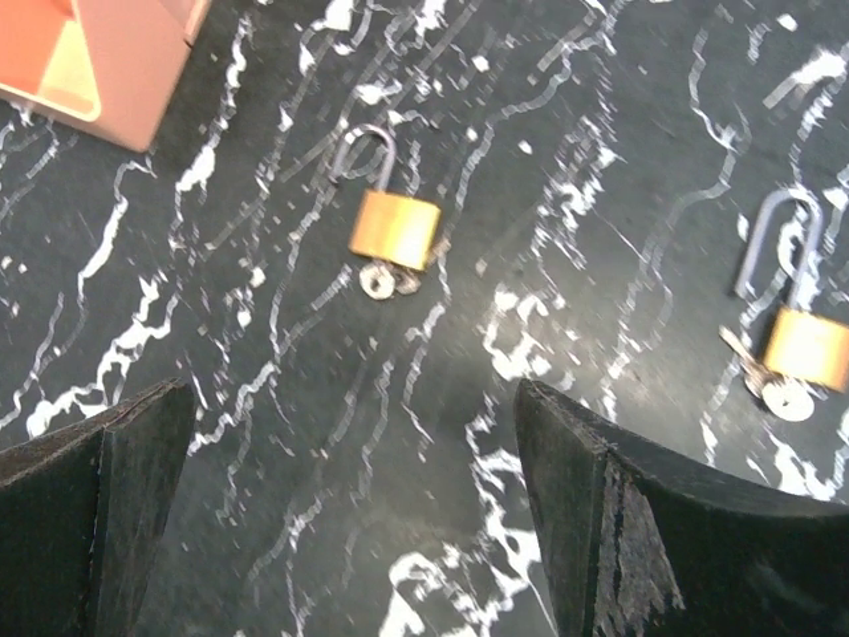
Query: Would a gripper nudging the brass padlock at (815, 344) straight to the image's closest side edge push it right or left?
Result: right
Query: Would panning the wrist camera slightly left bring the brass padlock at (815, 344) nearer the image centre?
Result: no
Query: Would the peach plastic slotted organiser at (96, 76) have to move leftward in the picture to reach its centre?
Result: no
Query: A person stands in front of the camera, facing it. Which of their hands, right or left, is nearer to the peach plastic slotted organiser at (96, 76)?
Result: right
